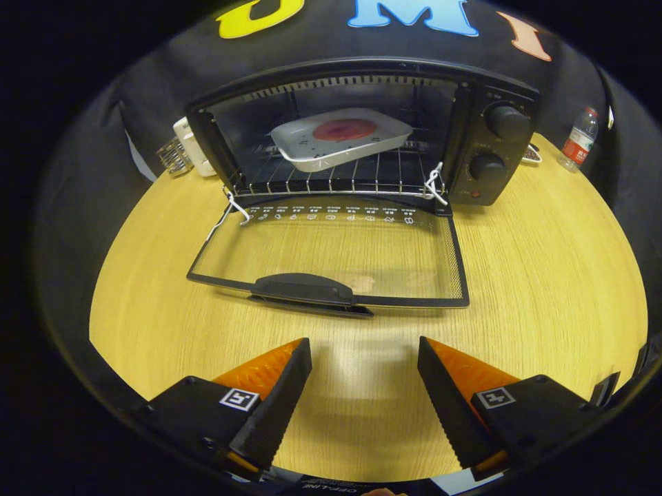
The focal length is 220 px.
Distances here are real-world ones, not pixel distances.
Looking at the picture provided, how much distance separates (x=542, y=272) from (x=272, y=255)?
1.016 feet

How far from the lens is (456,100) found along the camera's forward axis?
116mm

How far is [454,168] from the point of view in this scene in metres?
0.178

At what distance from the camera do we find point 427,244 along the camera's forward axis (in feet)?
0.708

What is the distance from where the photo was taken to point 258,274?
22.7 cm

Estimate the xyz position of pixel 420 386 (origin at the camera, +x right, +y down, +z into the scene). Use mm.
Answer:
(64, 125, 130)

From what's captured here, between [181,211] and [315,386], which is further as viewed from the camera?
[181,211]

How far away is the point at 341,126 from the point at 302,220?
0.160m

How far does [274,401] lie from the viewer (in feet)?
0.231

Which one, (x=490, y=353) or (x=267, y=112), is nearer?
(x=490, y=353)

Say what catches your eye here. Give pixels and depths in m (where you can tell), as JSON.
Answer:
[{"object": "handle", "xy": [305, 287], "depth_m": 0.162}, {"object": "wire rack", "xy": [334, 180]}, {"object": "wooden table", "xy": [541, 289], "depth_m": 0.149}, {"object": "black toaster oven", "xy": [499, 149], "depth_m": 0.137}, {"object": "white power strip", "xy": [192, 146]}, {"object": "white tray", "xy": [340, 138], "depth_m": 0.239}]

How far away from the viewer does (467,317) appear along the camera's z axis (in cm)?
15.8

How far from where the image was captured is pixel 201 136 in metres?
0.190

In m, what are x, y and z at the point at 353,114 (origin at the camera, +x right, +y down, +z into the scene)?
(0.024, -0.233, 0.278)

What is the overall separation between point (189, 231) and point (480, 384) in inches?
15.67

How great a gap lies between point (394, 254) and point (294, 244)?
10.9 cm

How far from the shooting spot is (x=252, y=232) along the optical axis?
0.881 feet

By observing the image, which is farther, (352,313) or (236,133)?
(236,133)
